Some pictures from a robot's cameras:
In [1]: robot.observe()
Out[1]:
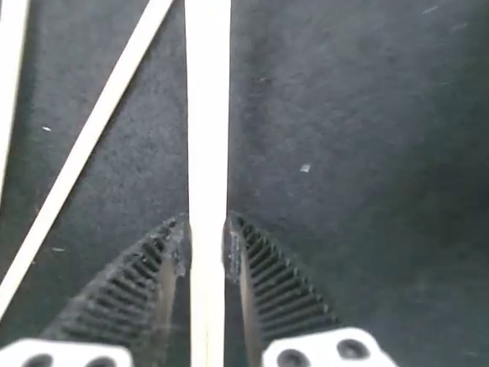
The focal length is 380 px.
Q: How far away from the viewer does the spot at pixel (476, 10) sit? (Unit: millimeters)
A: 151 mm
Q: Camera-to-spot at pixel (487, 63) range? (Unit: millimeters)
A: 157 mm
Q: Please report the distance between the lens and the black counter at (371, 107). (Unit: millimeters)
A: 156 mm
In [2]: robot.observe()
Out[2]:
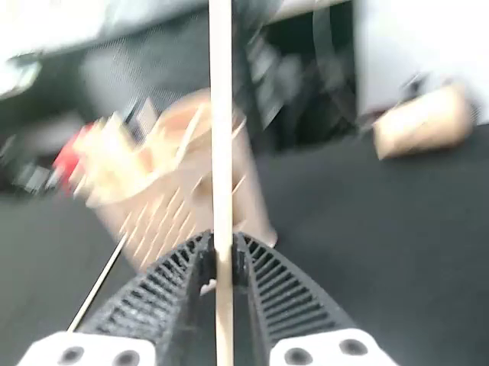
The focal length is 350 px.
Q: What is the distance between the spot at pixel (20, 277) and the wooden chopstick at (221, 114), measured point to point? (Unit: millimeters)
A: 506 mm
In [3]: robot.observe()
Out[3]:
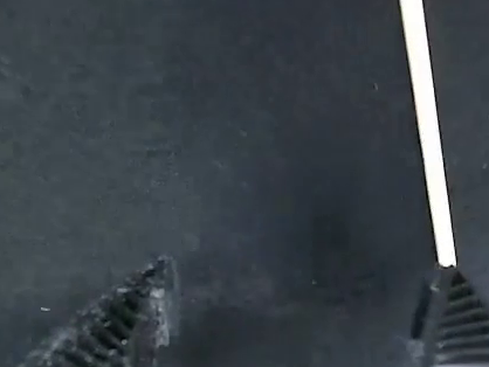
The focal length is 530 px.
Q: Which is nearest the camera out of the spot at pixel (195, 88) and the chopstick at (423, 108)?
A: the spot at pixel (195, 88)
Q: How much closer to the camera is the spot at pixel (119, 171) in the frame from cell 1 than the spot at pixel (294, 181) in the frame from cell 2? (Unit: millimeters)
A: 303 mm
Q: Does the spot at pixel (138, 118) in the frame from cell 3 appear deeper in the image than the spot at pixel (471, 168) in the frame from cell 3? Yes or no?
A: no
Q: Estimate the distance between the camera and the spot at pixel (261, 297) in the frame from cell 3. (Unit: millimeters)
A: 186 mm
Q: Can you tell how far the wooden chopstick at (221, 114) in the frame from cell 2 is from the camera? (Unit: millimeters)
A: 122 mm
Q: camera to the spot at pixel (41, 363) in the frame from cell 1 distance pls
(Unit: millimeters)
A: 74 mm
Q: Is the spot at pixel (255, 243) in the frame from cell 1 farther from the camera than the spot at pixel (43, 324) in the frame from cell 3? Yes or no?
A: no
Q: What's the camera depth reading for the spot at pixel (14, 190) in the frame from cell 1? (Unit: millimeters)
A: 152 mm
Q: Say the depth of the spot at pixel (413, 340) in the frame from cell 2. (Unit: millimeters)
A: 273 mm
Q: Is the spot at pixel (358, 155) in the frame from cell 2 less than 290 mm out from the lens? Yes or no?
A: no
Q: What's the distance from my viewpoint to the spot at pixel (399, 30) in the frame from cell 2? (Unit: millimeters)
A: 1577 mm
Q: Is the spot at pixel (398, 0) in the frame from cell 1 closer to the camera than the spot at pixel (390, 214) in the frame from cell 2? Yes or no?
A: yes
